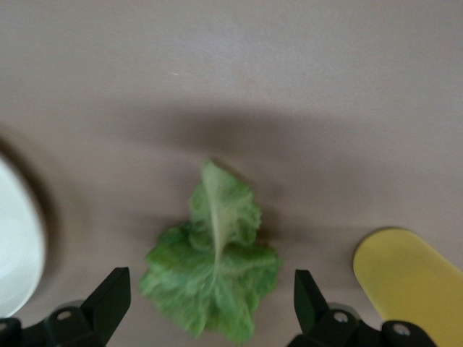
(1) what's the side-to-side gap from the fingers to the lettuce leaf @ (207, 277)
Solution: left 0.4in
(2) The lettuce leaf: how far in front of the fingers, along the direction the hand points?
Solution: 2.8in
